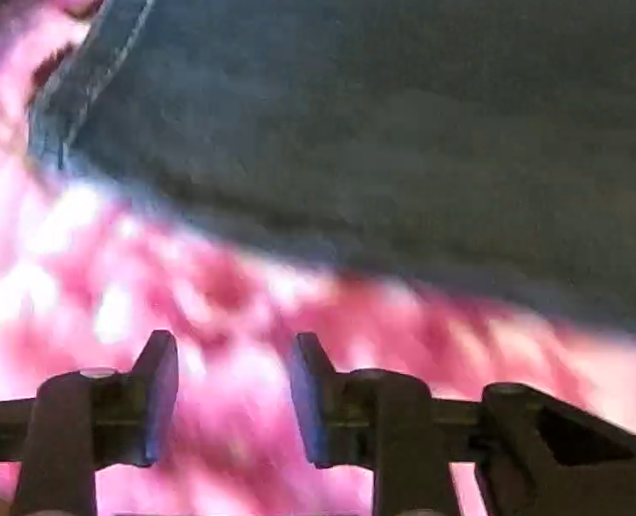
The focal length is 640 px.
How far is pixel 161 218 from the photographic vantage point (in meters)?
0.20

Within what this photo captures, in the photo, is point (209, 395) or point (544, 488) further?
point (209, 395)

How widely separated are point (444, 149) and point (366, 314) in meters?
0.06

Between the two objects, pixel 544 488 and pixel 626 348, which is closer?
pixel 544 488

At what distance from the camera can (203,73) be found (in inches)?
8.25

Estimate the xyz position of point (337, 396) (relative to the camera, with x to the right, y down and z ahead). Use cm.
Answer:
(0.4, 2.4, 10.6)

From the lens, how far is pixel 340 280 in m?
0.19

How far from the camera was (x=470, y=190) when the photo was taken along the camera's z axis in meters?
0.20

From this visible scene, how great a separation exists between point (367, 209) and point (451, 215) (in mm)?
26

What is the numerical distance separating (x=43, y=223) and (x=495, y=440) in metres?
0.16

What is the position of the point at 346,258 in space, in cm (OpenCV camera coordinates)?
(0.9, 0.0, 19.2)

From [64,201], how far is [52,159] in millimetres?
17

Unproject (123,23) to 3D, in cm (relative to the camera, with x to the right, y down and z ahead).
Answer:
(-7.2, -8.8, 21.7)

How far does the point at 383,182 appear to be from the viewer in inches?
7.74

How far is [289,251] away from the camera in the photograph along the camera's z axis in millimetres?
193

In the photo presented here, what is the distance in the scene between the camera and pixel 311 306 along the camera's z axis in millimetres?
190

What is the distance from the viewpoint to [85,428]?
0.08 metres

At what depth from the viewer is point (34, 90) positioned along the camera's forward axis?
20.8 centimetres

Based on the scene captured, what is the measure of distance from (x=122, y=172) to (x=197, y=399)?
0.08 m

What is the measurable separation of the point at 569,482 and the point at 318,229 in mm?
132
